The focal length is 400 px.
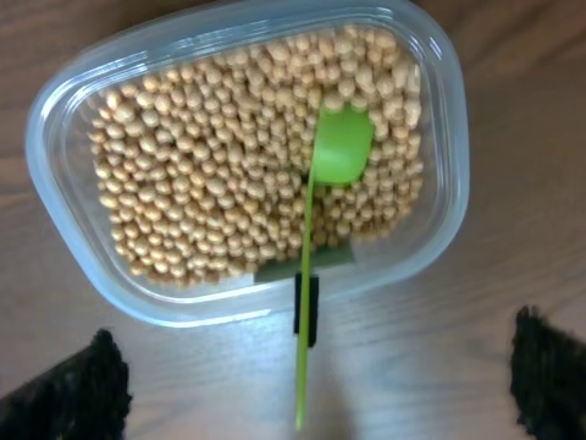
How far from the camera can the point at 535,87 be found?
0.207 metres

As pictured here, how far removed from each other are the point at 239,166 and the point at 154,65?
50 mm

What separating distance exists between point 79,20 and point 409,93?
157mm

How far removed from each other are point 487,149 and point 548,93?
0.137 feet

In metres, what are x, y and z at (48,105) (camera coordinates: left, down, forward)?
(0.083, -0.039, 0.137)

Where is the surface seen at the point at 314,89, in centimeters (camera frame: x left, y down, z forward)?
(-0.9, -5.1, 15.5)

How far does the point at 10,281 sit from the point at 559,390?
0.944 feet

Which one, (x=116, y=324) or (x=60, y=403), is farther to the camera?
(x=116, y=324)

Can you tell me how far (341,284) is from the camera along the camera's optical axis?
17.5 cm

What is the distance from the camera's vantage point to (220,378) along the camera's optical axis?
0.293m

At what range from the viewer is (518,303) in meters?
0.270

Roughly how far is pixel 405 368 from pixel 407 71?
22.8cm

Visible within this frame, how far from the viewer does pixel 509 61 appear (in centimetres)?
20.1

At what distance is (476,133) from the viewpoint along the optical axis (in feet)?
0.713

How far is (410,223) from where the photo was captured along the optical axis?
0.174 metres

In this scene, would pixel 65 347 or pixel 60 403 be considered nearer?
pixel 60 403

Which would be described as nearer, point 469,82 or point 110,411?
point 110,411

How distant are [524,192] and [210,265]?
188mm

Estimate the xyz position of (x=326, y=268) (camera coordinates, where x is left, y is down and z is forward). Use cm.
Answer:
(-1.5, 2.2, 18.0)

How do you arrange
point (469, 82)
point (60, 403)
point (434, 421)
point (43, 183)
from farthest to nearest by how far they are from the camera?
point (434, 421)
point (469, 82)
point (43, 183)
point (60, 403)

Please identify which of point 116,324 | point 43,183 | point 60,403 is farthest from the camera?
point 116,324

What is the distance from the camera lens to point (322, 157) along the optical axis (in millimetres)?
164

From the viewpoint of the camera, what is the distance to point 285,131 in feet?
0.536
